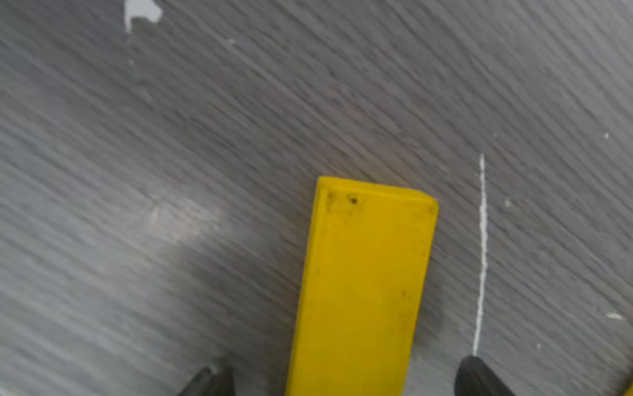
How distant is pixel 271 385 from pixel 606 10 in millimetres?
135

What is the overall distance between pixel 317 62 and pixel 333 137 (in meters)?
0.018

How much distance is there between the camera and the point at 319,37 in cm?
8.3

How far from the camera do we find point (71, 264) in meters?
0.090

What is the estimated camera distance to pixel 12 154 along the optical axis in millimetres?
83

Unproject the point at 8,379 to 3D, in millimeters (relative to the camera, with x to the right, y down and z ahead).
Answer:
(-77, 43, 94)

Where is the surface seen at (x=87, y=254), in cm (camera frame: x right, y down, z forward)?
(-5.6, 1.3, 9.0)

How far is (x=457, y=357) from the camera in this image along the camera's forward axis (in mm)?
106

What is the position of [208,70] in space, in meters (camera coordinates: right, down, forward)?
(-0.025, -0.029, 0.083)

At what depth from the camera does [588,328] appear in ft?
0.355

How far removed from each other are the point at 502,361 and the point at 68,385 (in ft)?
0.405

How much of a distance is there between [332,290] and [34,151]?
75mm

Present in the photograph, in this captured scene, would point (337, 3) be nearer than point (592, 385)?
Yes

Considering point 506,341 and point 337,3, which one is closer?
point 337,3

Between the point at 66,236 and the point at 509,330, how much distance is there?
0.125 metres

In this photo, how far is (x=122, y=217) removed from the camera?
0.088 meters

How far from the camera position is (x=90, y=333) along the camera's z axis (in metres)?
0.094

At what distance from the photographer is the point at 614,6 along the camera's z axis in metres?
0.088

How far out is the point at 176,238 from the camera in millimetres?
91

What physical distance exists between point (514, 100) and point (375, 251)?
56 mm
